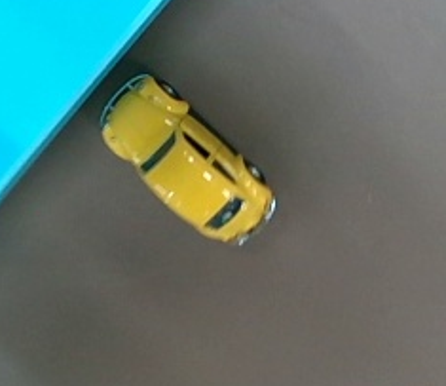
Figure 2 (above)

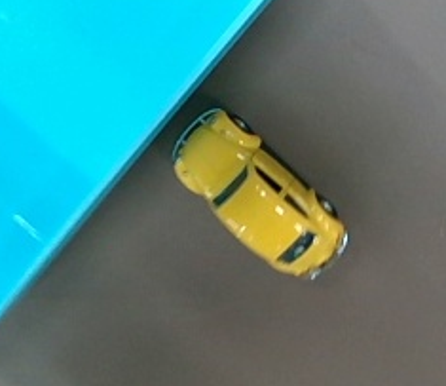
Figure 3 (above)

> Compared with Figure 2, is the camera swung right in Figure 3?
No
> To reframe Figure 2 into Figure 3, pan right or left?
Left
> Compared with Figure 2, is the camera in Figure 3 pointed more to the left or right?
Left
